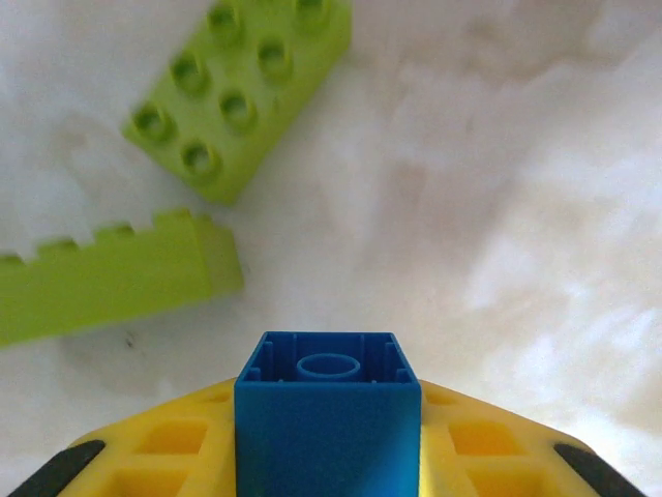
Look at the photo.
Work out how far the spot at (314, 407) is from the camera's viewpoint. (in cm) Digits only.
7
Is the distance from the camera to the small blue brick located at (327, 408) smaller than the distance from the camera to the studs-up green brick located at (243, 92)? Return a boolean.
True
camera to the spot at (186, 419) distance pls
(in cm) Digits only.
7
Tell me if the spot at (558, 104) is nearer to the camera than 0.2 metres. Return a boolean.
True
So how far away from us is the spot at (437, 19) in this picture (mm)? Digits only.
122
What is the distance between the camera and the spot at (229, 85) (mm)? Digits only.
105
